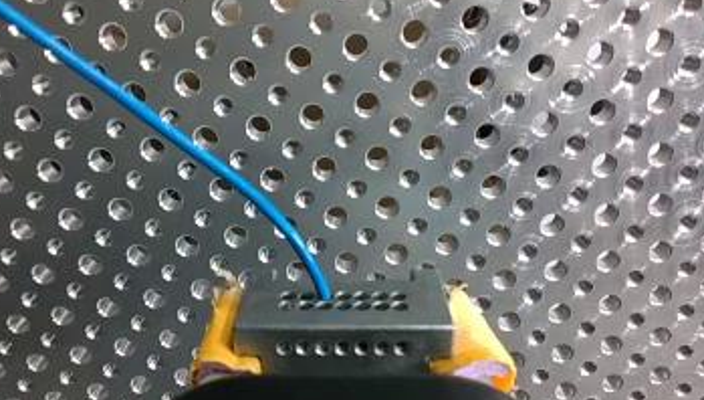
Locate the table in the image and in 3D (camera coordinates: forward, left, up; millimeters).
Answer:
(557, 174), at (230, -76, 9)

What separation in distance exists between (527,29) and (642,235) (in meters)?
0.09

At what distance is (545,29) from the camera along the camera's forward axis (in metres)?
0.21

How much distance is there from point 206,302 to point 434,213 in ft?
0.33

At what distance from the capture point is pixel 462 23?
21.2 centimetres

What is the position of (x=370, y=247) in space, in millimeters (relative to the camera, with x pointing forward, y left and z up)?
(238, -7, -19)

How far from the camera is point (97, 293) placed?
0.24 m

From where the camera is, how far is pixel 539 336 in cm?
25.8

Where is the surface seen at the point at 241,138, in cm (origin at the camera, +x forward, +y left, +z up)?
(22.1, 4.0, 2.2)

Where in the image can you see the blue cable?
(154, 124)

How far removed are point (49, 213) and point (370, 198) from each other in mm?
123

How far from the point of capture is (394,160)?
225 mm

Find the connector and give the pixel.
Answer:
[343, 324]

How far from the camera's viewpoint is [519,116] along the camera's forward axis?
0.22m

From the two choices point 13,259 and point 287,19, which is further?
point 13,259

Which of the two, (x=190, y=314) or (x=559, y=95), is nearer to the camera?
(x=559, y=95)

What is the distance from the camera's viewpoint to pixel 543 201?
23.2 cm

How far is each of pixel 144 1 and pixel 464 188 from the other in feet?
0.43

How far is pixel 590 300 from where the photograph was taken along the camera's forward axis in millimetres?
248

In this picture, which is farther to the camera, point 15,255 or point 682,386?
point 682,386
